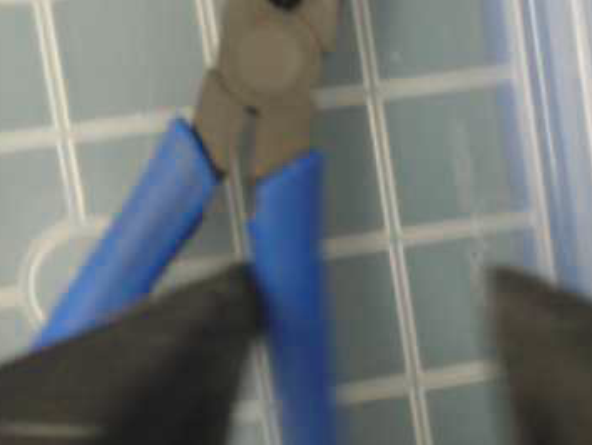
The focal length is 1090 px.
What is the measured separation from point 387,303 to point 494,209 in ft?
0.08

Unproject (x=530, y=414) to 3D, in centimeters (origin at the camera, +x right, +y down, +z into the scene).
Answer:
(2.8, 2.3, 12.7)

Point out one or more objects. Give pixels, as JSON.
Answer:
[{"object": "nipper", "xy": [261, 148]}]

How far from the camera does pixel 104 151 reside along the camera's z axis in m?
0.18

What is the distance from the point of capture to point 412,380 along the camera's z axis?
181 mm

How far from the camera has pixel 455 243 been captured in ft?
0.59

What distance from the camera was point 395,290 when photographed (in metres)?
0.18

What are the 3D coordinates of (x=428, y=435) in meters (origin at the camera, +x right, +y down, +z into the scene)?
(0.022, 0.036, 0.182)

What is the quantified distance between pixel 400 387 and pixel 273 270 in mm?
45

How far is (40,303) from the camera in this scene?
18.2 centimetres

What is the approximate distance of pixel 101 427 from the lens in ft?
0.30

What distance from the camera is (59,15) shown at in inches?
7.12

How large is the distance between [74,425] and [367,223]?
0.311ft

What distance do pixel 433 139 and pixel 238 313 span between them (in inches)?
2.25

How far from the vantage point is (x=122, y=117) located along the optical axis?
0.593 ft
